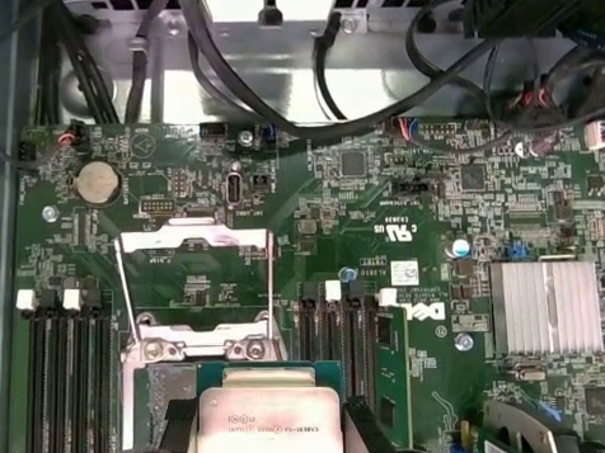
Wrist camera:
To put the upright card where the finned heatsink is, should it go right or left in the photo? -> right
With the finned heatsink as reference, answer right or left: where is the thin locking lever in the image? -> left
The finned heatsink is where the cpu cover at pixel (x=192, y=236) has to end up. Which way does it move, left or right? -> right
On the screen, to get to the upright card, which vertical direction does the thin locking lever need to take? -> down
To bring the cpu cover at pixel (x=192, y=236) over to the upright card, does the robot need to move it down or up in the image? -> down
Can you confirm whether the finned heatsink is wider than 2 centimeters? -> yes
